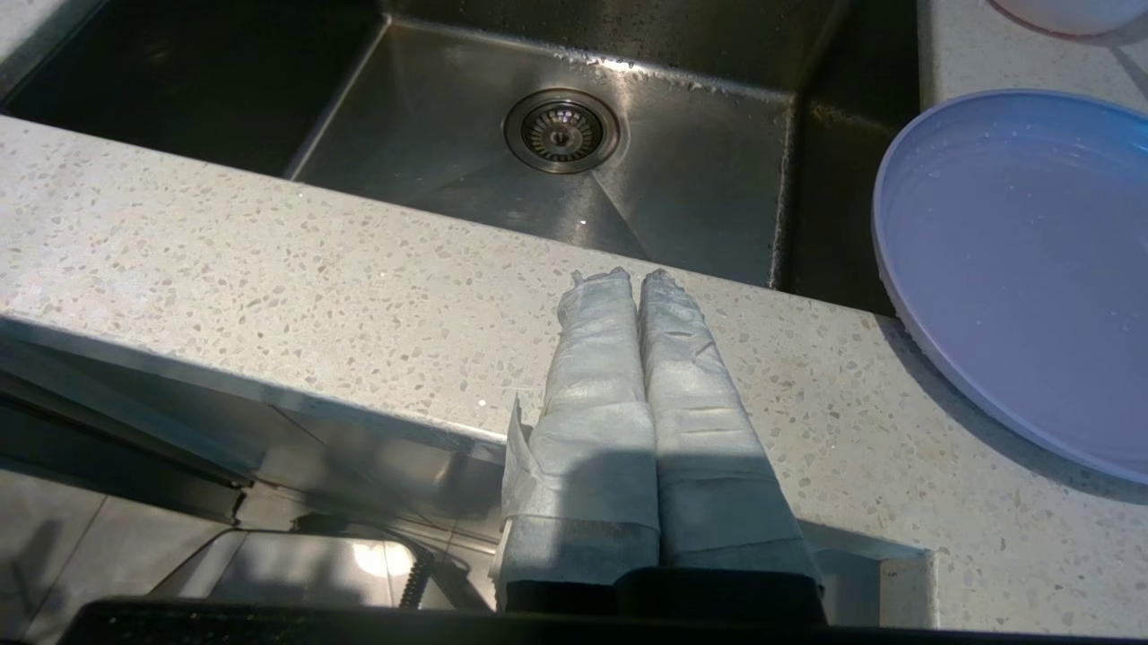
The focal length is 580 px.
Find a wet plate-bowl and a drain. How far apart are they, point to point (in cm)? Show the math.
Wet plate-bowl: at (1010, 195), depth ≈ 28.1 cm
Drain: at (560, 126), depth ≈ 63.5 cm
Gap across the image ≈ 27.8 cm
Depth gap = 63.5 − 28.1 = 35.4 cm
Straight-line distance = √(gap across the image² + depth gap²) = √(27.8² + 35.4²) = 45.0 cm
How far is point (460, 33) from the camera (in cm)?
69.5
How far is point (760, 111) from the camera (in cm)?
65.5
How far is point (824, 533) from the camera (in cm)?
21.9
